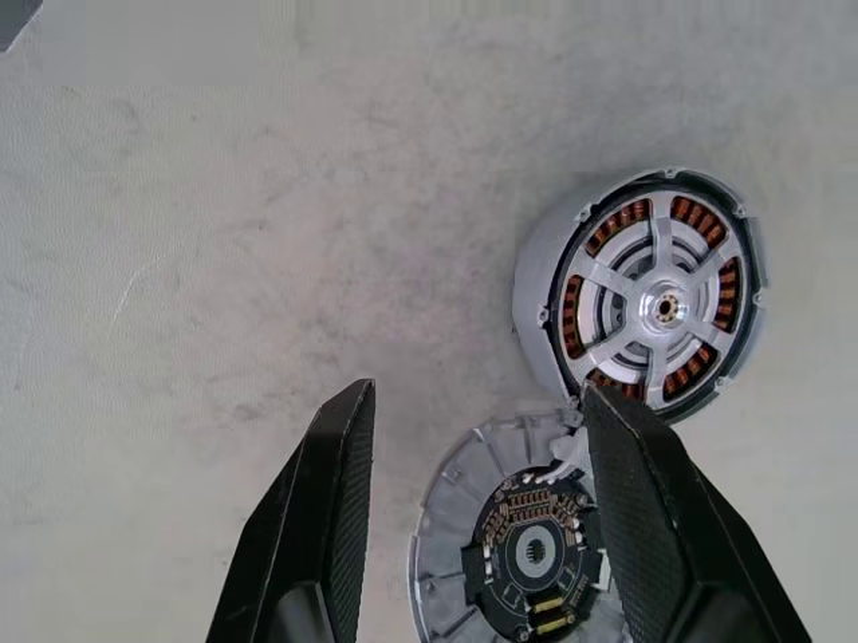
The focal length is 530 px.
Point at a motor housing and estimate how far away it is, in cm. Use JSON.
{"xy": [650, 296], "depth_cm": 16.1}
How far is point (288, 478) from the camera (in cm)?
7.3
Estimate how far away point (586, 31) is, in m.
0.177
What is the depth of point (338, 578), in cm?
6.7
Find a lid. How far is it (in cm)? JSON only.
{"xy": [516, 535], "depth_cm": 14.3}
